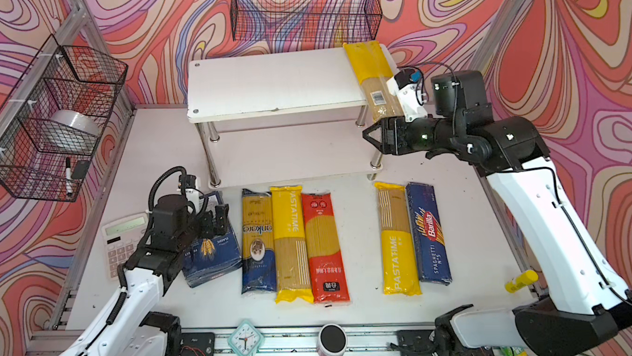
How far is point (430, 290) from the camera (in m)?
0.836
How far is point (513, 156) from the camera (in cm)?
43.5
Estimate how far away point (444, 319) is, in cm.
67.0
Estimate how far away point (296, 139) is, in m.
1.075
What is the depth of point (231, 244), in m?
0.837
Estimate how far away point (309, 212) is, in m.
0.949
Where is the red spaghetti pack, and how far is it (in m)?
(329, 285), 0.817 m
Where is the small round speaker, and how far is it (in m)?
(332, 337), 0.721 m
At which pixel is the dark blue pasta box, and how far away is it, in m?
(213, 256), 0.820 m
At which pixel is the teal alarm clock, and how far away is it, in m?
(245, 340), 0.743 m
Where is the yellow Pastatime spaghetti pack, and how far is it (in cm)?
(292, 272), 83.6 cm
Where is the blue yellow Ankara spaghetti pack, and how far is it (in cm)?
(258, 258), 86.0 cm
